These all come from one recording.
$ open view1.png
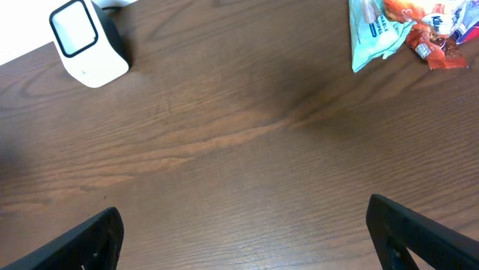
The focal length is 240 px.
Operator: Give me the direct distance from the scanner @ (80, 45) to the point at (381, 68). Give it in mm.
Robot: 444 mm
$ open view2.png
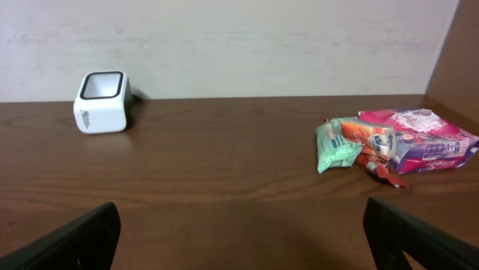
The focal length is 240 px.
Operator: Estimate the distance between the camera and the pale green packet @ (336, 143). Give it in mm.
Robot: 379 mm
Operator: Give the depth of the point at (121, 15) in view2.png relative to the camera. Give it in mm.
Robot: 493 mm
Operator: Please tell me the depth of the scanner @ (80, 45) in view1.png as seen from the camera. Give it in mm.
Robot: 381 mm
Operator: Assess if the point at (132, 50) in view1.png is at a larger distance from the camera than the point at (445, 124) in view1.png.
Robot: yes
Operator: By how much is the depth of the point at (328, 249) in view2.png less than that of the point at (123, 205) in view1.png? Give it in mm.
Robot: 98 mm
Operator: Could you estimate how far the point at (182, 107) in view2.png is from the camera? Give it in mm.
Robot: 569 mm
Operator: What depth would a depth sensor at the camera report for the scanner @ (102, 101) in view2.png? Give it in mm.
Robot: 431 mm
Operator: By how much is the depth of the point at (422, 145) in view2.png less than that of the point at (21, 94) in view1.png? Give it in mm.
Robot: 146 mm
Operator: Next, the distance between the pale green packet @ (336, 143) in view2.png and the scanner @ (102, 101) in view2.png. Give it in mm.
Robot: 406 mm
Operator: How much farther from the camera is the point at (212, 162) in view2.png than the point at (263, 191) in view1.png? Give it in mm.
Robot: 81 mm
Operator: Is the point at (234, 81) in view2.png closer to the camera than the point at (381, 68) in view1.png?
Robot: no
